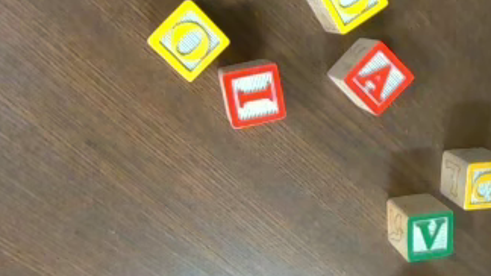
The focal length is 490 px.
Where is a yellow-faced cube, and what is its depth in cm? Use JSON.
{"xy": [190, 41], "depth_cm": 24.9}
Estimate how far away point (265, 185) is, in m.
0.306
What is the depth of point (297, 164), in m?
0.306
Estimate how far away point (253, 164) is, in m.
0.302
